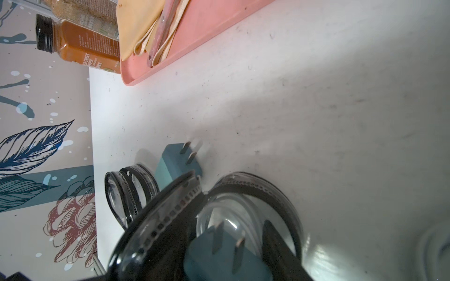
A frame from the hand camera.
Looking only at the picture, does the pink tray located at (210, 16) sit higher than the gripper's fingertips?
yes
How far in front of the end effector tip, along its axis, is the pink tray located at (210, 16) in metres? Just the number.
0.114
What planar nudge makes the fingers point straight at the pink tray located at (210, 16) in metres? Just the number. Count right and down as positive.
(-0.014, -0.117)
